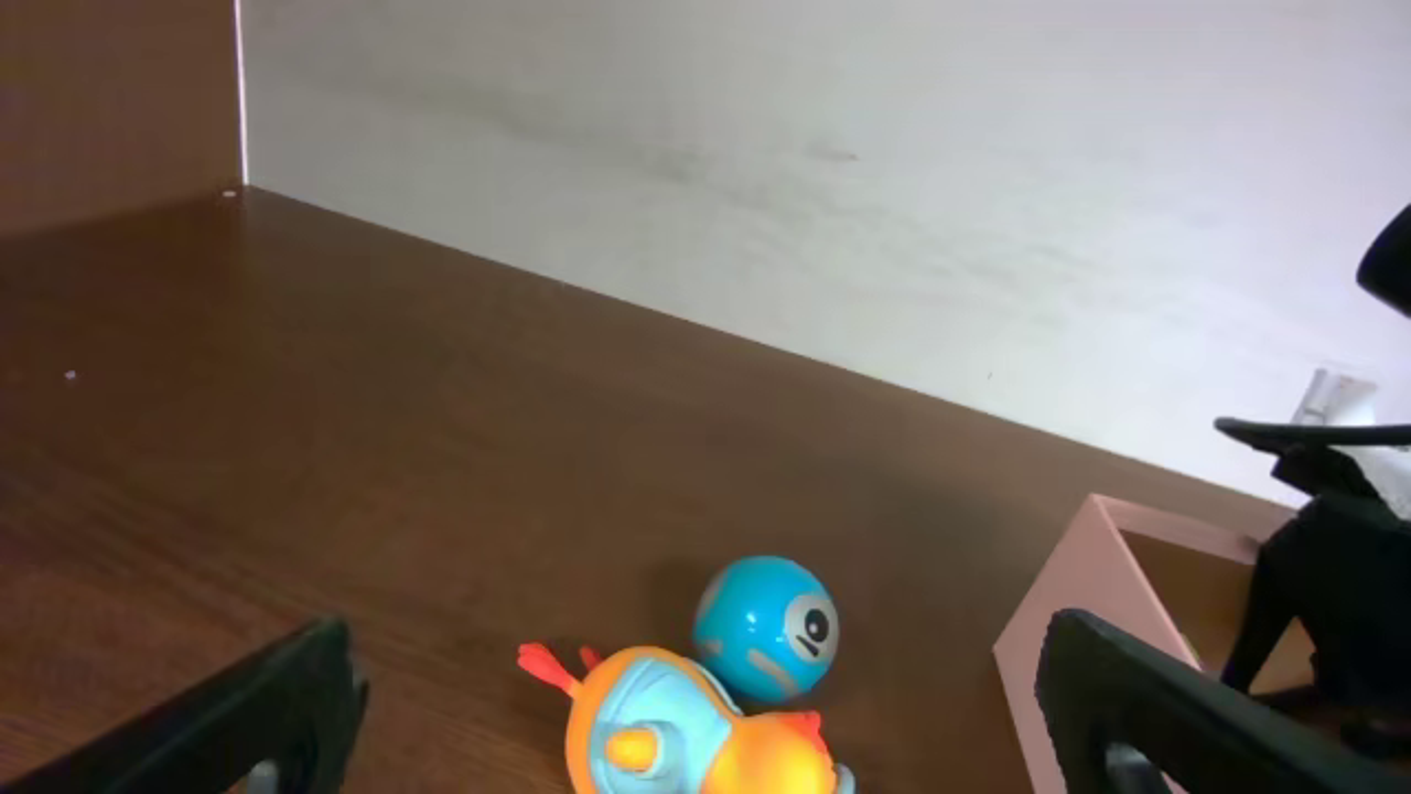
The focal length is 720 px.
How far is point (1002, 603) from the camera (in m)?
0.395
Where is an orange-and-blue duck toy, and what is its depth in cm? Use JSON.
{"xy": [664, 737], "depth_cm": 22.0}
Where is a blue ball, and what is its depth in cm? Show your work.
Position in the image: (766, 616)
Edge pixels: (703, 596), (831, 660)
Apparent size = √((831 - 703)² + (660 - 596)²) = 143 px
Real size ≈ 5.5 cm
Depth = focal length × real size / apparent size = 720 × 5.5 / 143 = 27.7 cm
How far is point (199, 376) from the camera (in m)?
0.405
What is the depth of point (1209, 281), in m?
0.538
